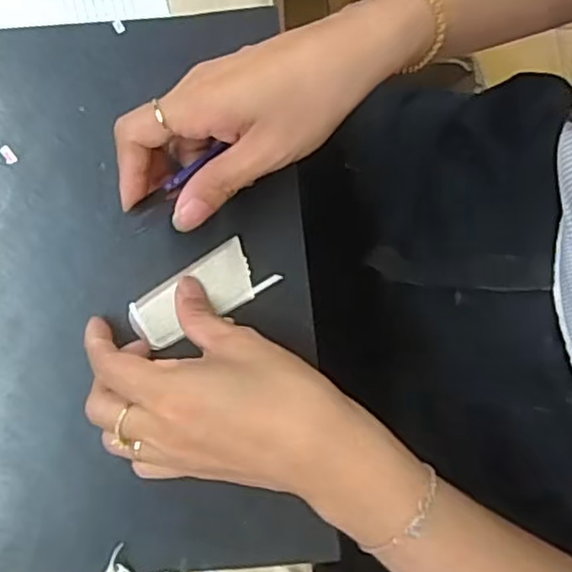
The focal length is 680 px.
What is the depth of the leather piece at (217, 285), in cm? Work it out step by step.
Edge pixels: (135, 338), (249, 264)
Actual size ≈ 7.4 cm
Size in the image = sqrt((249 - 135)^2 + (338 - 264)^2) = 136 px
Depth = focal length * actual size / size in the image = 680 * 7.4 / 136 = 37.0 cm
